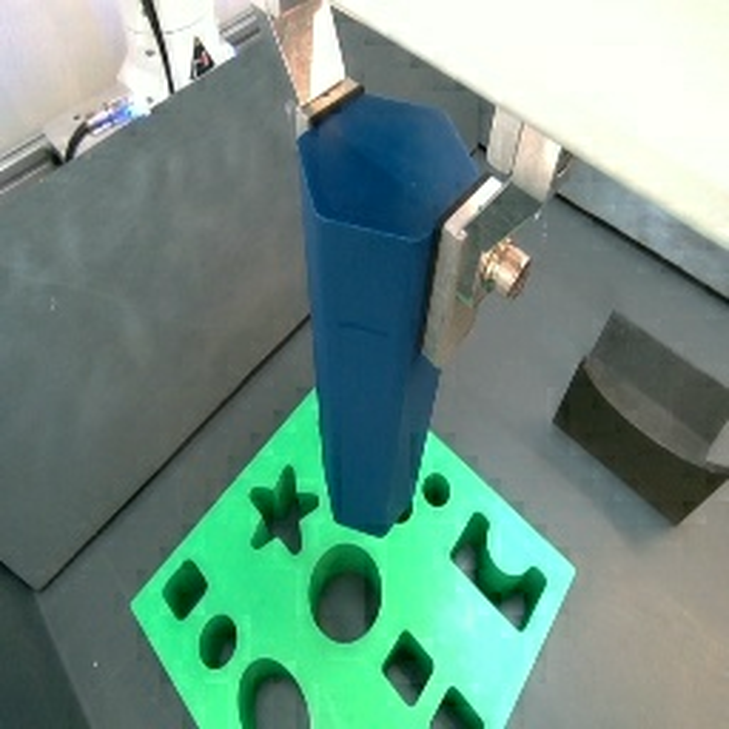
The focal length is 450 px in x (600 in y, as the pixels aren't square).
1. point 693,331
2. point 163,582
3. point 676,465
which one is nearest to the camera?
point 163,582

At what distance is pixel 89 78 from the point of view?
642 millimetres

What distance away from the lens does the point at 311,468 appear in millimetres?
354

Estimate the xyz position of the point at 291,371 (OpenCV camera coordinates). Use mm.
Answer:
(-66, 3, 459)

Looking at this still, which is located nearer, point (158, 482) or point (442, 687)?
point (442, 687)

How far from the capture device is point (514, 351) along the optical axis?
0.462 meters

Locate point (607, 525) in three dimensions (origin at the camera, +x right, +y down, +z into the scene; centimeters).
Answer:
(21.3, 10.0, 37.4)

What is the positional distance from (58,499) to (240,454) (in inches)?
5.76

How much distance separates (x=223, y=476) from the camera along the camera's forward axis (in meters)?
0.407

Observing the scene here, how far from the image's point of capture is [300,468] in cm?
35.4

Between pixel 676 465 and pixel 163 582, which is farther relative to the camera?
pixel 676 465

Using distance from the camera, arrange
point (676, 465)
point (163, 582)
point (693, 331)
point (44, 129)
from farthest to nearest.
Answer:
1. point (44, 129)
2. point (693, 331)
3. point (676, 465)
4. point (163, 582)

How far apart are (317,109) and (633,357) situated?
15.97 inches

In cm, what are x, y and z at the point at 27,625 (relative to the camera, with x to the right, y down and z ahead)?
(-24.7, 14.5, 33.1)

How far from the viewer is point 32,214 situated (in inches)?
11.87

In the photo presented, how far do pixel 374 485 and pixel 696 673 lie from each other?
305 millimetres

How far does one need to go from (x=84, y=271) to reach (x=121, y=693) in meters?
0.239

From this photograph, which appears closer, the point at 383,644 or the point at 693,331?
the point at 383,644

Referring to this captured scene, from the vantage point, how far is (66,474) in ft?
1.162

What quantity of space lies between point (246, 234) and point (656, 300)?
1.463 ft

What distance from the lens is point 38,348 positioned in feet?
1.049

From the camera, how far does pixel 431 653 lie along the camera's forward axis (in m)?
0.290

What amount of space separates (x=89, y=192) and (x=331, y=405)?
11.01 inches
